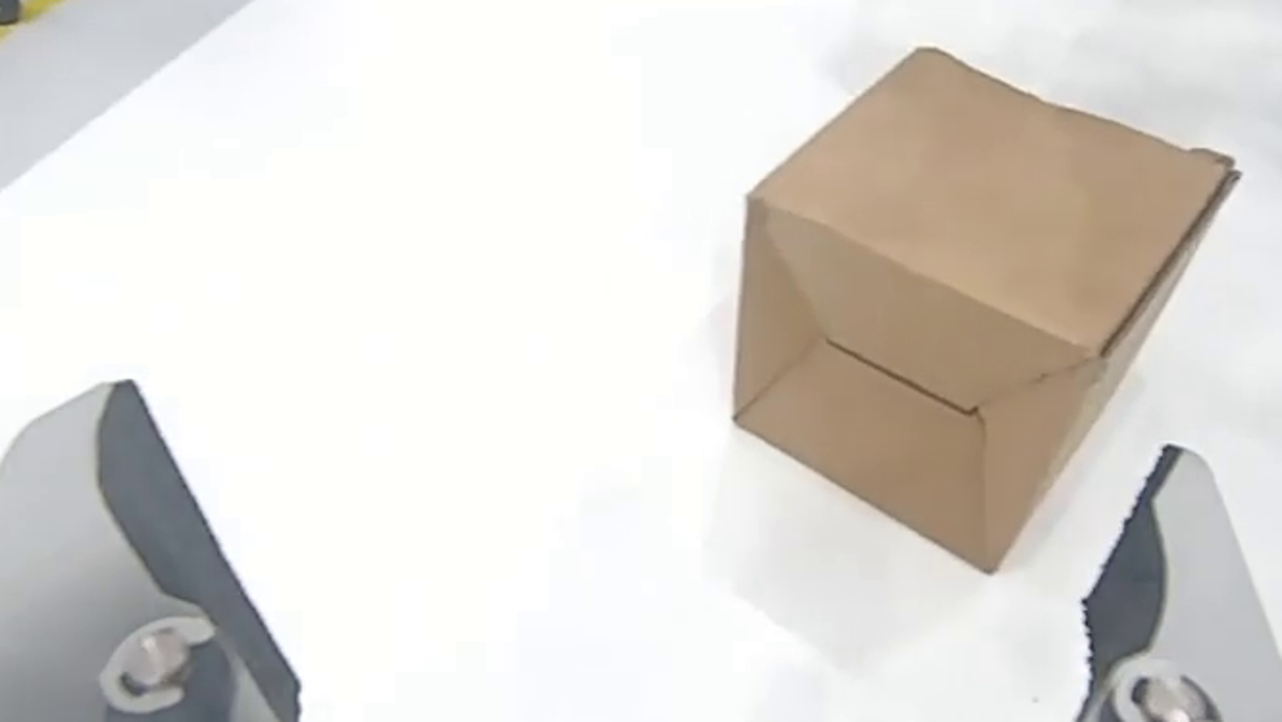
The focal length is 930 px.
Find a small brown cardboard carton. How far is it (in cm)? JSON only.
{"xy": [973, 305], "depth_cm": 18.2}
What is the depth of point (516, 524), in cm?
24.2
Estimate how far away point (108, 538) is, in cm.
8.0
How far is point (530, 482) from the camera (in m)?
0.251
